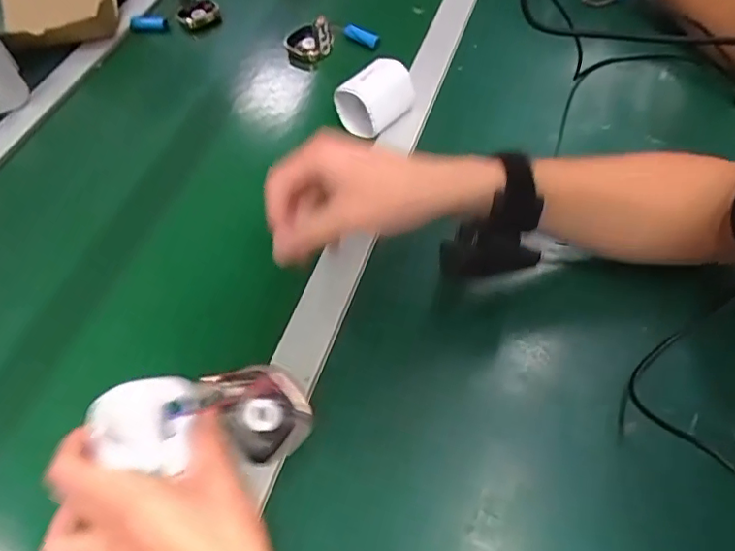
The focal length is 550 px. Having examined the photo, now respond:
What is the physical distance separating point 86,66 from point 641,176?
68.8 centimetres

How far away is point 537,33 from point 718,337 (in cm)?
28.4

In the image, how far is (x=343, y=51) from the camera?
71.9 cm

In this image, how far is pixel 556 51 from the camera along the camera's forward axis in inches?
19.61

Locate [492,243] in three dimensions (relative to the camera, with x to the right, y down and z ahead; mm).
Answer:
(91, -23, 402)

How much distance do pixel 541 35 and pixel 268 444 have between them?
0.400m

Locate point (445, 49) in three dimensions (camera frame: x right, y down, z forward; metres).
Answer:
(0.086, -0.248, 0.604)

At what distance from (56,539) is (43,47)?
2.160 ft

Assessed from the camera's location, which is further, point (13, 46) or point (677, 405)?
point (13, 46)

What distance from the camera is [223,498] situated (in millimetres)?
309

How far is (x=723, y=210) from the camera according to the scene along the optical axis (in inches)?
15.24

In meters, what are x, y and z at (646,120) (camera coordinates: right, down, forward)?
(0.309, -0.172, 0.610)

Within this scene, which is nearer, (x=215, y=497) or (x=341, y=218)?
(x=215, y=497)

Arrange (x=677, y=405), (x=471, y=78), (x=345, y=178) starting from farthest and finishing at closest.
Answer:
(x=471, y=78)
(x=677, y=405)
(x=345, y=178)

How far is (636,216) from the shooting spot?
15.76 inches

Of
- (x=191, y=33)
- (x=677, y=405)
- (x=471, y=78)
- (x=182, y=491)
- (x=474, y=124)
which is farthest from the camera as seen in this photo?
(x=191, y=33)

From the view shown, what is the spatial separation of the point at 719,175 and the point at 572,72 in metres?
0.214

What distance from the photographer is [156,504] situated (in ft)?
0.974

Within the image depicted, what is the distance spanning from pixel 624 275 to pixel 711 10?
0.624 meters

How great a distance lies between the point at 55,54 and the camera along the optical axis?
2.444 ft

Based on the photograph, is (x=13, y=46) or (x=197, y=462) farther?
(x=13, y=46)

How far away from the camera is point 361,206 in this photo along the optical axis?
1.178 ft

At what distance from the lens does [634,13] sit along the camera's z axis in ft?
1.864
